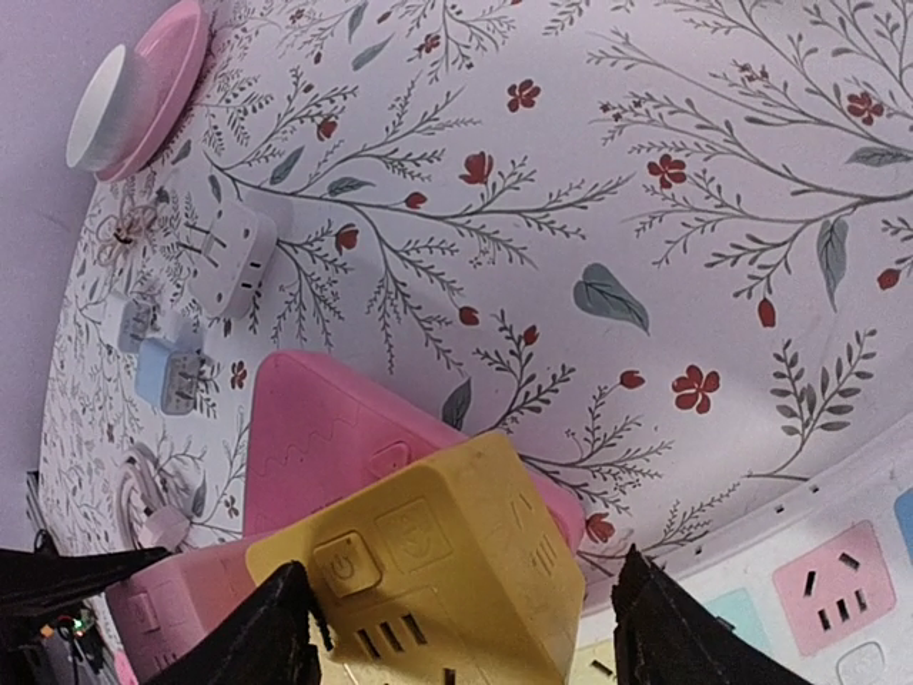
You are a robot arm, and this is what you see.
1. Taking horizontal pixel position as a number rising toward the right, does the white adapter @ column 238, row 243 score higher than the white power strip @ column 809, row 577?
no
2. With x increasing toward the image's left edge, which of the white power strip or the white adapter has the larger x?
the white adapter
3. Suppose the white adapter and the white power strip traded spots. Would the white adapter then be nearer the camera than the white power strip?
yes
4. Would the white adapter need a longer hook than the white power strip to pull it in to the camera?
yes
